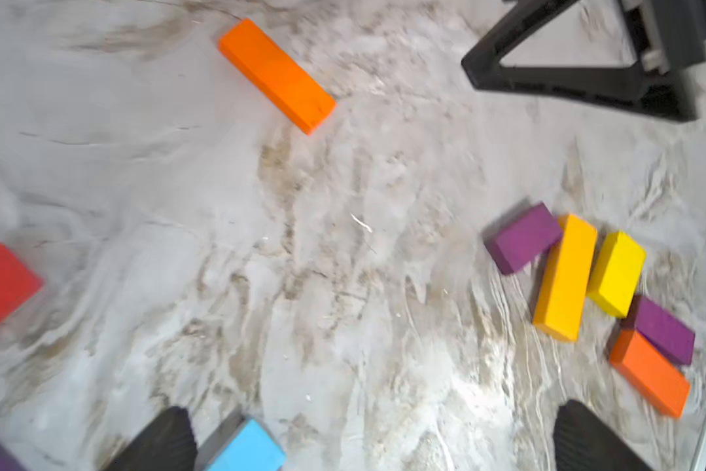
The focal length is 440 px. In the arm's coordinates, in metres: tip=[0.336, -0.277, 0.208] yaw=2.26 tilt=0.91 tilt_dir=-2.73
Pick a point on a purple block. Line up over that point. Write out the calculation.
Purple block: pixel (532, 232)
Going straight down, the gripper lands at: (268, 390)
Error right in the picture ≈ 0.191 m
Error up in the picture ≈ 0.102 m
Picture right, in the arm's axes = (cos(yaw), sin(yaw)) = (cos(2.26), sin(2.26)) = (-0.636, 0.772)
Picture up, in the arm's axes = (-sin(yaw), cos(yaw)) = (-0.772, -0.636)
Move = error right * picture right + error up * picture up = 0.191 * (-0.636, 0.772) + 0.102 * (-0.772, -0.636) = (-0.200, 0.083) m
Goal = tip + move = (0.336, -0.277) + (-0.200, 0.083) = (0.136, -0.194) m
Length of the move = sqrt((-0.200)^2 + 0.083^2) = 0.217 m
Lined up already (within 0.02 m)? 0.217 >= 0.02, so no
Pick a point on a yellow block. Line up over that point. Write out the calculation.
Yellow block: pixel (563, 292)
Going straight down, the gripper lands at: (268, 390)
Error right in the picture ≈ 0.212 m
Error up in the picture ≈ 0.060 m
Picture right, in the arm's axes = (cos(yaw), sin(yaw)) = (cos(2.26), sin(2.26)) = (-0.636, 0.772)
Picture up, in the arm's axes = (-sin(yaw), cos(yaw)) = (-0.772, -0.636)
Move = error right * picture right + error up * picture up = 0.212 * (-0.636, 0.772) + 0.060 * (-0.772, -0.636) = (-0.181, 0.126) m
Goal = tip + move = (0.336, -0.277) + (-0.181, 0.126) = (0.155, -0.151) m
Length of the move = sqrt((-0.181)^2 + 0.126^2) = 0.221 m
Lined up already (within 0.02 m)? 0.221 >= 0.02, so no
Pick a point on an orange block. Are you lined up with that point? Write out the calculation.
Orange block: pixel (248, 49)
Going straight down, the gripper lands at: (268, 390)
Error right in the picture ≈ -0.034 m
Error up in the picture ≈ 0.207 m
Picture right, in the arm's axes = (cos(yaw), sin(yaw)) = (cos(2.26), sin(2.26)) = (-0.636, 0.772)
Picture up, in the arm's axes = (-sin(yaw), cos(yaw)) = (-0.772, -0.636)
Move = error right * picture right + error up * picture up = -0.034 * (-0.636, 0.772) + 0.207 * (-0.772, -0.636) = (-0.138, -0.158) m
Goal = tip + move = (0.336, -0.277) + (-0.138, -0.158) = (0.198, -0.435) m
Length of the move = sqrt((-0.138)^2 + (-0.158)^2) = 0.210 m
Lined up (within 0.02 m)? 0.210 >= 0.02, so no
